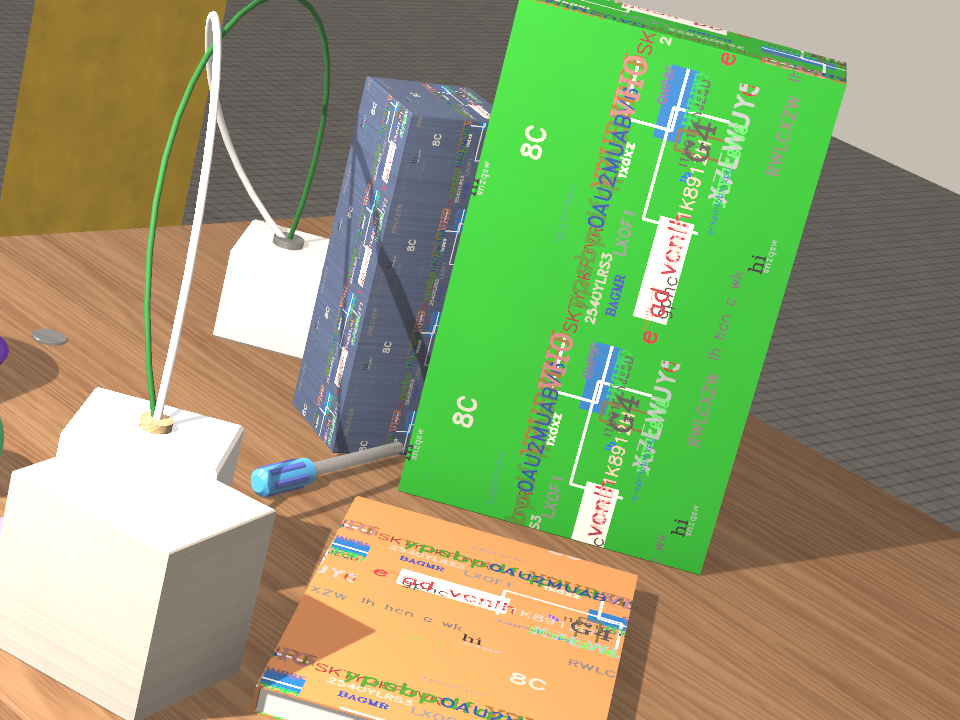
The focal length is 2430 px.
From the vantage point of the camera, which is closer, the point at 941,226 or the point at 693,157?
the point at 693,157

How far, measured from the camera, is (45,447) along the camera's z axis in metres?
1.40

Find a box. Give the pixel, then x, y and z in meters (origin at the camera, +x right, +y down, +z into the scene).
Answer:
(620,275), at (0.080, -0.048, 1.392)

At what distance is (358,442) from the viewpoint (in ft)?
4.88

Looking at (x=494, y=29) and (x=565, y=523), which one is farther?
(x=494, y=29)

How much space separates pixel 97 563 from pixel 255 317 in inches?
19.45

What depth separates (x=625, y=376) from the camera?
4.629 feet

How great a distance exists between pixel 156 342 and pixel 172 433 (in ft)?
1.08

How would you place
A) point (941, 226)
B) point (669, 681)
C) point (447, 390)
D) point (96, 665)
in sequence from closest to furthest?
point (96, 665) < point (669, 681) < point (447, 390) < point (941, 226)

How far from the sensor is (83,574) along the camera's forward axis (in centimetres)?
113.5

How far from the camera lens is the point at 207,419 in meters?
1.29

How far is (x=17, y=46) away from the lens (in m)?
5.56

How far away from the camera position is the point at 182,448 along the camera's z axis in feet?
4.09

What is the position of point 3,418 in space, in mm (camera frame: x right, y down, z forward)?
(-278, 34, 1418)

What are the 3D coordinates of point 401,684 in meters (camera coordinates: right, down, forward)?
(-0.039, 0.160, 1.202)

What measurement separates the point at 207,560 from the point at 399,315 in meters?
0.36

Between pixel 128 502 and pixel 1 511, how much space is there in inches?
7.44

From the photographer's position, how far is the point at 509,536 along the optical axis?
1433mm
